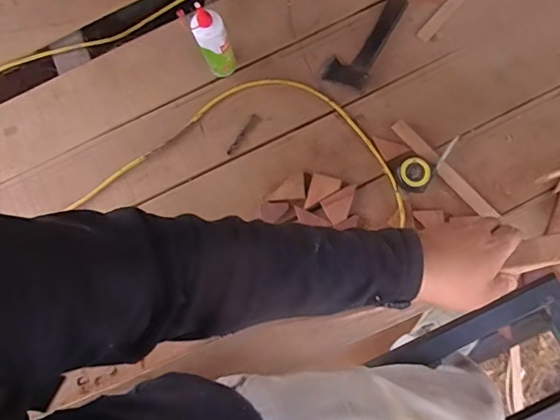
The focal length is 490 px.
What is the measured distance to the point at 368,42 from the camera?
1.134 metres

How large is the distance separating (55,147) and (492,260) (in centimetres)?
103.2

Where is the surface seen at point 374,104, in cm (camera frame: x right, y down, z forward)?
(21.7, -24.2, 110.7)

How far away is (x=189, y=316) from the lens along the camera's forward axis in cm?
39.3

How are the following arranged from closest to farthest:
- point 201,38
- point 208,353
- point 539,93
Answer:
point 208,353
point 201,38
point 539,93

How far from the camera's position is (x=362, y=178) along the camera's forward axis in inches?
42.31

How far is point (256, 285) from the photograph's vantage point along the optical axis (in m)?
0.396

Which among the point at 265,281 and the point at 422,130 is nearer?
the point at 265,281

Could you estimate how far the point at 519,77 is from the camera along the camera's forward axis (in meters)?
1.089

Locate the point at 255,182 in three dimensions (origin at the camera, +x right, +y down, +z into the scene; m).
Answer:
(-0.054, -0.061, 1.097)

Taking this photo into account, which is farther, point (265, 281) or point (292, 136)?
point (292, 136)

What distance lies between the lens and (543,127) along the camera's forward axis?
104.8 cm

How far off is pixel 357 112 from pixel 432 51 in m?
0.232

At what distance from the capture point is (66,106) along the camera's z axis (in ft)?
3.798

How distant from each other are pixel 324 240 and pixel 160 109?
0.847m

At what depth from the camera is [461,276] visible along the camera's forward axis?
0.423 metres

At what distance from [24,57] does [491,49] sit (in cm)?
112.5

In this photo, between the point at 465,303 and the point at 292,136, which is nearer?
the point at 465,303

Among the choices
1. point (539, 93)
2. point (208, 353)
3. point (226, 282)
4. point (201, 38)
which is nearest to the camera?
point (226, 282)

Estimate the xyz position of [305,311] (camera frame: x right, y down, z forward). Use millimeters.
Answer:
(22, 85, 414)

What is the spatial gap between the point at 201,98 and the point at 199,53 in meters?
0.111

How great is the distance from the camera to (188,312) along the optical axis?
38.9cm

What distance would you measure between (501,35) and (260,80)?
0.576m
